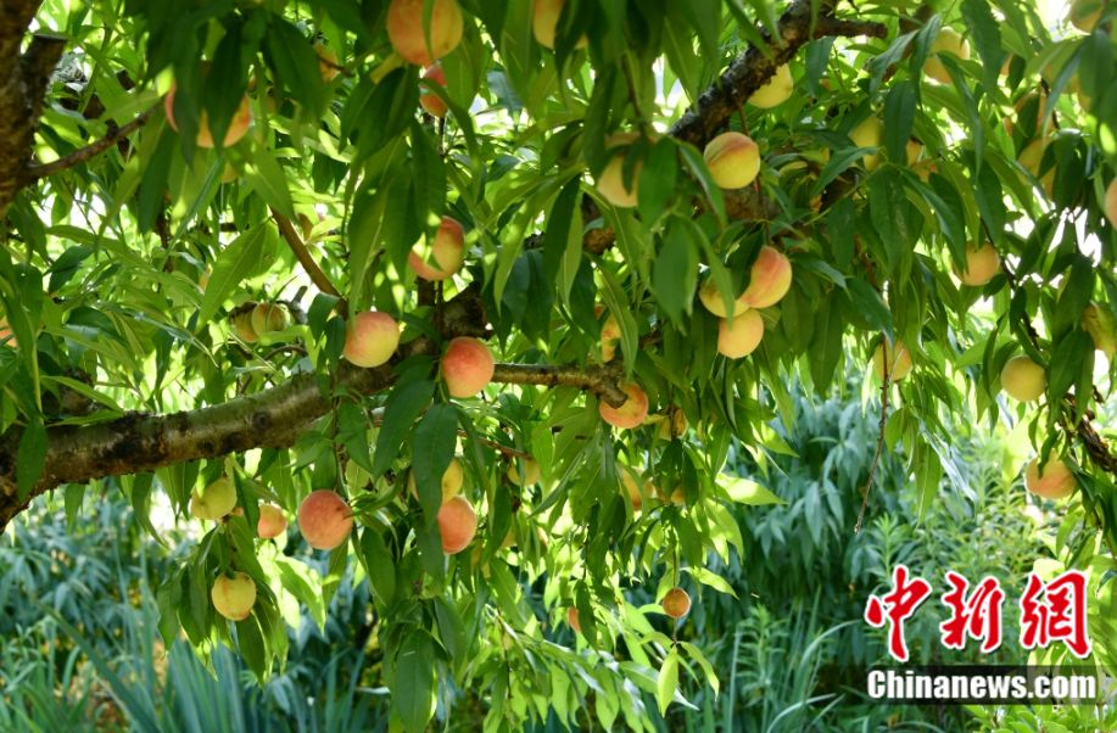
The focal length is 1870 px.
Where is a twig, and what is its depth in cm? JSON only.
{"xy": [88, 149], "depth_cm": 216.2}
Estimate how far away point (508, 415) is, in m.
3.17
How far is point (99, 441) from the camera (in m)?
2.87
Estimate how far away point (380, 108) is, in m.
1.92
